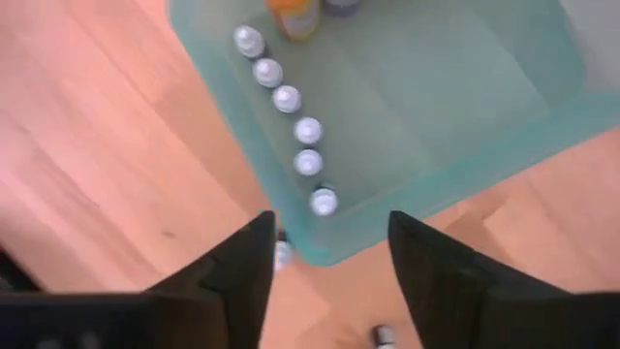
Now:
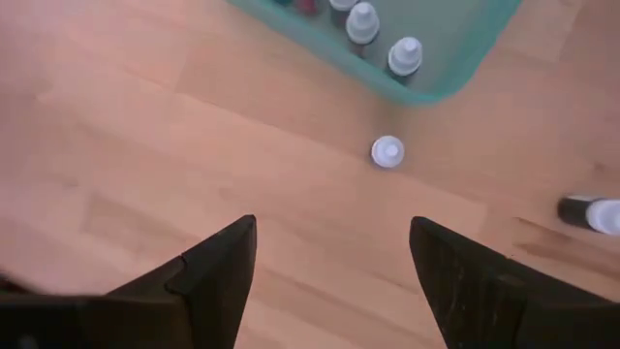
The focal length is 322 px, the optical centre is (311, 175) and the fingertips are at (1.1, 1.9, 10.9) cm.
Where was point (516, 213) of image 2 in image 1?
[347, 320]
